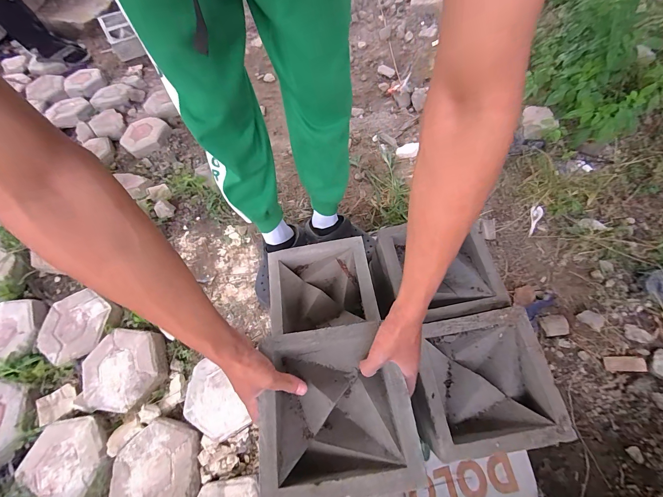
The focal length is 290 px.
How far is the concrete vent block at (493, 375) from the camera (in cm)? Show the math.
Endpoints: (412, 405), (553, 376)
Physical span ~ 23.4 cm
Span in pixels = sqrt((553 - 412)**2 + (405 - 376)**2) = 144 px
Distance from the camera = focal length * physical span / span in pixels = 290 * 23.4 / 144 = 47.1 cm
